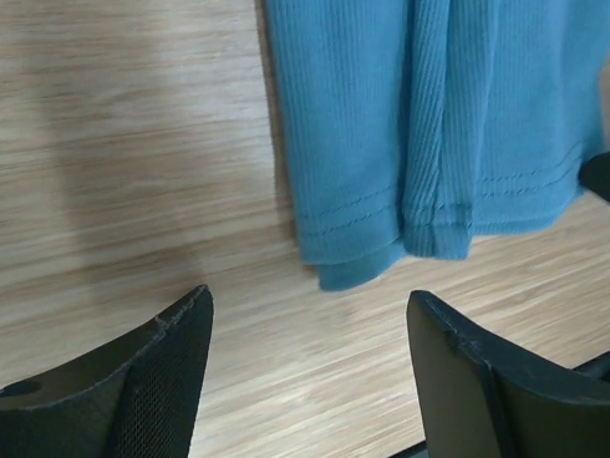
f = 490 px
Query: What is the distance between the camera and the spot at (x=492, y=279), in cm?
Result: I'd estimate 21.1 centimeters.
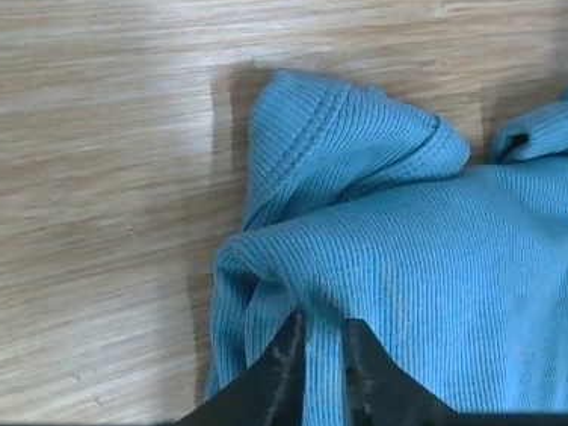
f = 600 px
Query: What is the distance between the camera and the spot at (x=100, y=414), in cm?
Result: I'd estimate 17.4 centimeters.
